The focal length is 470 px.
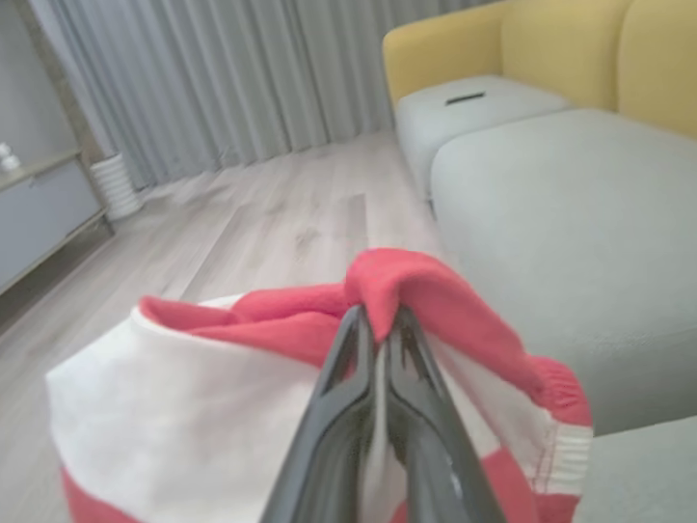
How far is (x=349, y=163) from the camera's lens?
9.788 ft

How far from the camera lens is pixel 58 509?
101.3 cm

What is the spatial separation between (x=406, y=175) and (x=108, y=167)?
188.5 cm

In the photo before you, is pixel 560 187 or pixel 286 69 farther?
pixel 286 69

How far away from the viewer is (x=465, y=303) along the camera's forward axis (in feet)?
0.40

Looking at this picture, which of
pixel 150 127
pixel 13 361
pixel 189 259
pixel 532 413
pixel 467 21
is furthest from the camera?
pixel 150 127

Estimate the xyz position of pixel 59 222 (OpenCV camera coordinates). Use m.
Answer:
(-1.434, -0.193, 2.409)

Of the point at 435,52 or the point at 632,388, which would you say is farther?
the point at 435,52

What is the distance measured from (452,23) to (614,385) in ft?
8.10

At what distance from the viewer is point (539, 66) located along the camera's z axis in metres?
1.99

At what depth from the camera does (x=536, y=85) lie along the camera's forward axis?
6.809ft

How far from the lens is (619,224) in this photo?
28.45 inches

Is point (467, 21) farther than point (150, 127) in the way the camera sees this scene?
No

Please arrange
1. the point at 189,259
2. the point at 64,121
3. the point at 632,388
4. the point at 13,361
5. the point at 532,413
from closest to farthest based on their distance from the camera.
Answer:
the point at 532,413 → the point at 632,388 → the point at 13,361 → the point at 189,259 → the point at 64,121

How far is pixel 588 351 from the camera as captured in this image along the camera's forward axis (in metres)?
0.56

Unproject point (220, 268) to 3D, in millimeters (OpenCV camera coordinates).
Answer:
(-530, 31, 1996)

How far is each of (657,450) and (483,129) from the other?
4.053 ft

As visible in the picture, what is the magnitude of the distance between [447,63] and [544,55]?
0.78m

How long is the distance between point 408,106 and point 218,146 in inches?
77.60

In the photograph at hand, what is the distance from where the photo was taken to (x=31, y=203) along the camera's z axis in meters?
2.24

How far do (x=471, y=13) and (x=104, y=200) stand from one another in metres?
2.34

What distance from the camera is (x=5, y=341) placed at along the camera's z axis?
1897 millimetres

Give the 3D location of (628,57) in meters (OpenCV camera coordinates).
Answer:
(0.816, -0.598, 1.330)
